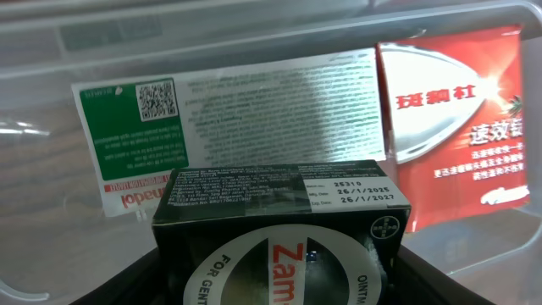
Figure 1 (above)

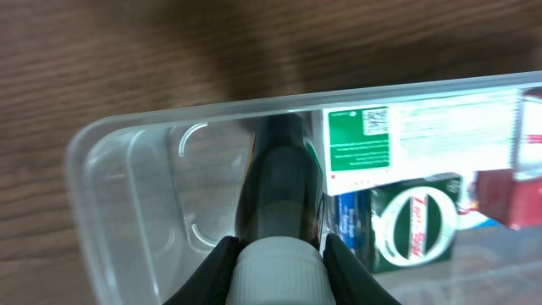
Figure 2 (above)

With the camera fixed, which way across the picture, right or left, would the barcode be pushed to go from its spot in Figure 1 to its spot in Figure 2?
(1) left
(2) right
(2) right

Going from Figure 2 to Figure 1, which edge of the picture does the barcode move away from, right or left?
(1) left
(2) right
(2) right

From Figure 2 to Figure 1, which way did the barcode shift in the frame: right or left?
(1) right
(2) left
(2) left

